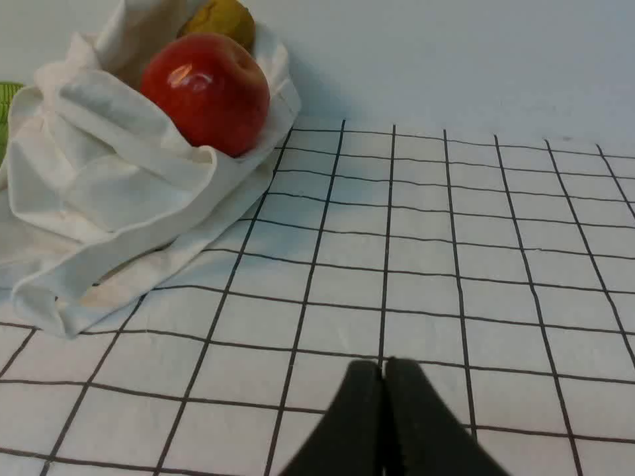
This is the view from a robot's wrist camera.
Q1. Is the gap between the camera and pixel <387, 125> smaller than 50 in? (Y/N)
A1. Y

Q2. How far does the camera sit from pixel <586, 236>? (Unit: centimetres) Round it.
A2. 44 cm or so.

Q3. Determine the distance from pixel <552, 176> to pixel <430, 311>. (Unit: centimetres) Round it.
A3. ~22 cm

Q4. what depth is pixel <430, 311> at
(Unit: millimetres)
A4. Pixel <430, 311> sits about 368 mm away.

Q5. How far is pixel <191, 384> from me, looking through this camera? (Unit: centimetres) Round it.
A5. About 31 cm from the camera.

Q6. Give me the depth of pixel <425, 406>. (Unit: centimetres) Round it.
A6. That's 9 cm.

